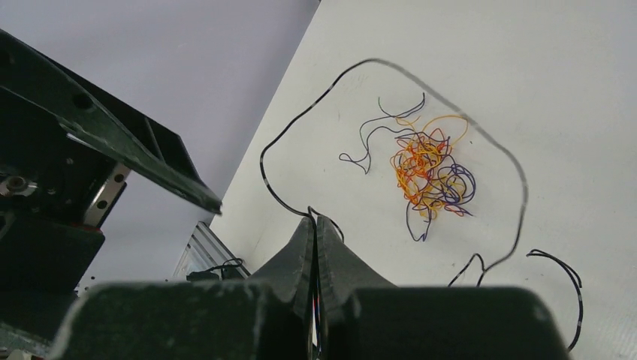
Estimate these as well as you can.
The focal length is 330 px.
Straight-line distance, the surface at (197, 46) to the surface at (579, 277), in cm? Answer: Approx. 81cm.
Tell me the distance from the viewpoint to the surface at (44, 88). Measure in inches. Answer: Approx. 6in.
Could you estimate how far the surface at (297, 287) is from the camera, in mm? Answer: Approx. 71mm.
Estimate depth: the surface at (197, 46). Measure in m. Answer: Approx. 0.75m.
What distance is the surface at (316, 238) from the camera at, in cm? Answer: Approx. 11cm.
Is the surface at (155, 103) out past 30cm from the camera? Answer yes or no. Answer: Yes.
